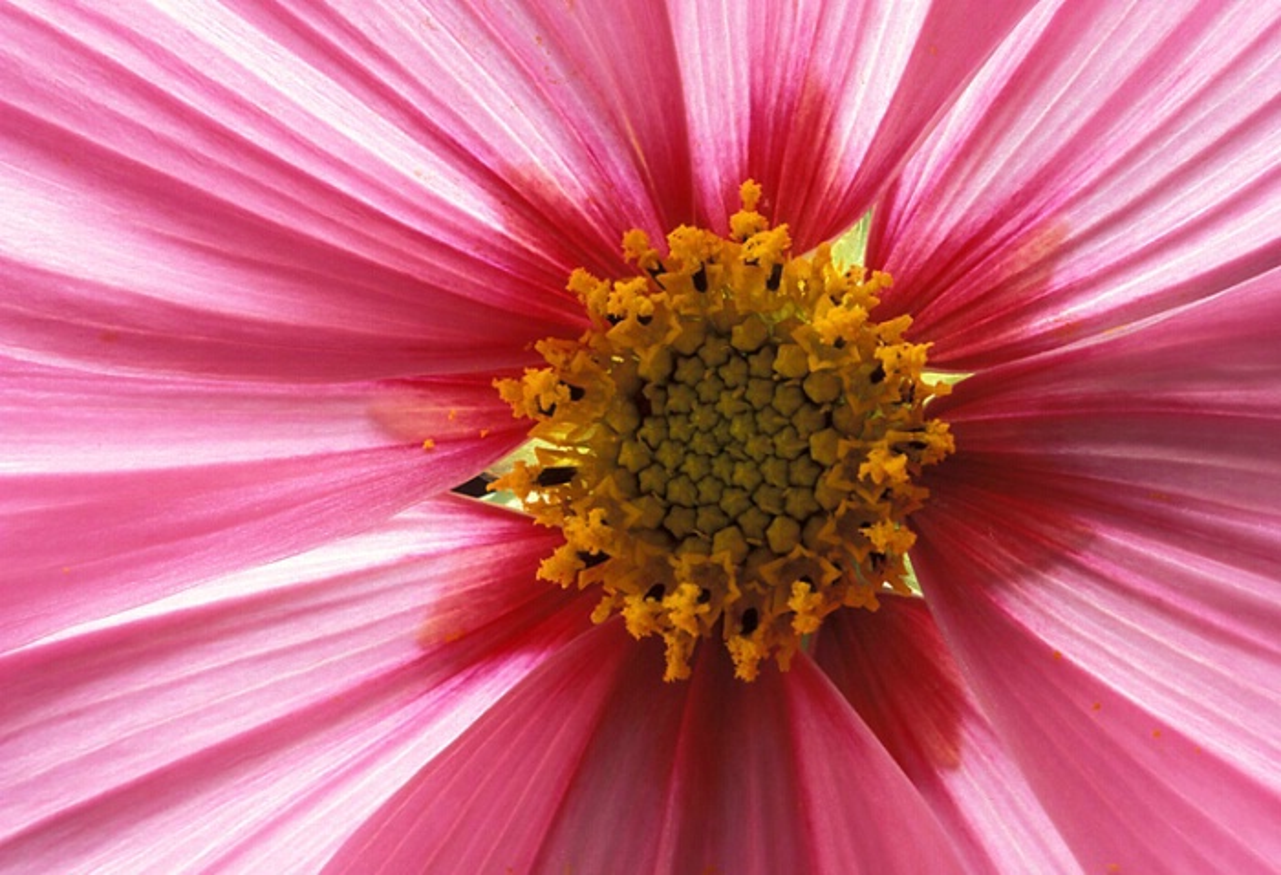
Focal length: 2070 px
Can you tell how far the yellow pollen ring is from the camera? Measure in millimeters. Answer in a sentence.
I'd estimate 63 mm.
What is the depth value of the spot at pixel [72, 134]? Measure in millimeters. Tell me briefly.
Approximately 57 mm.
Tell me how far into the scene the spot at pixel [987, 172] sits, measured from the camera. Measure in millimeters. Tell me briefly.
Around 62 mm.
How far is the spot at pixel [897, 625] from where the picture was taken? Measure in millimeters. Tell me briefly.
Depth: 64 mm.
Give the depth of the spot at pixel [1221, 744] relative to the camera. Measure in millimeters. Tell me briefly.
Approximately 57 mm.
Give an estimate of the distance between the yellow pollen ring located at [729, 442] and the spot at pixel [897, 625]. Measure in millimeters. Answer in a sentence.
They're about 8 mm apart.
